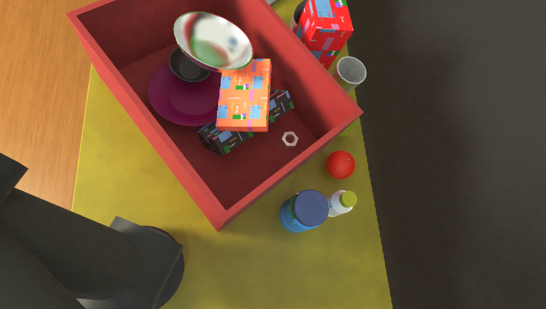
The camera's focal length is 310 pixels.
How far is it from pixel x=223, y=9 over to the nut at x=286, y=143 in m? No need to be exact. Leave out the unit.
Answer: 0.33
what is distance between the box at x=324, y=28 and the jar at x=304, y=211
Use m. No need to be exact. Leave out the unit.
Answer: 0.33
Work out how far pixel x=199, y=134 is from the bottle at x=340, y=202. Use m. No need to be exact. Leave out the unit.
Answer: 0.29
How far is pixel x=354, y=10 from pixel x=46, y=11 in m? No need to be exact. Leave out the unit.
Answer: 1.41
How far from the camera would you say pixel x=174, y=105 is in m? No need to be exact. Leave out the unit.
Answer: 0.62
The box at x=324, y=28 vs the nut at x=286, y=143, which is nearer the lens?
Answer: box
